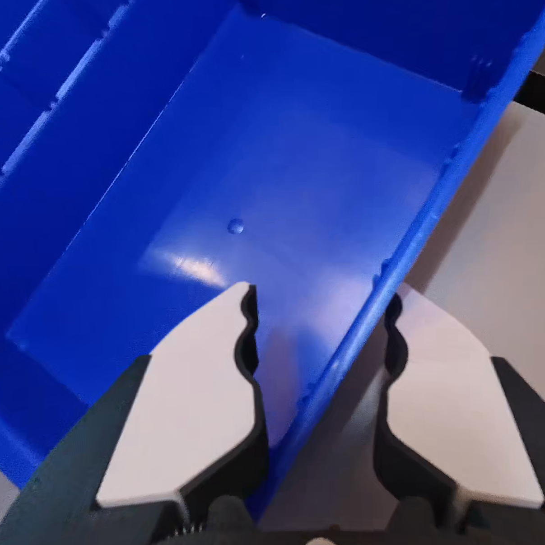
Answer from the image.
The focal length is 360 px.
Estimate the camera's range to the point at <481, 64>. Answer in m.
I'd say 0.179 m.

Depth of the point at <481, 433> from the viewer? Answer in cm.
The point at <481, 433> sits about 6.4 cm away.

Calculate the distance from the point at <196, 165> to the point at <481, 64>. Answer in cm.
I'd say 16.7 cm.

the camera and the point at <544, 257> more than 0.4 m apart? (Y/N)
N

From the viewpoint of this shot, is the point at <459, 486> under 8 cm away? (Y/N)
Y

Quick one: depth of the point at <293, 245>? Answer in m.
The point at <293, 245> sits about 0.207 m away.

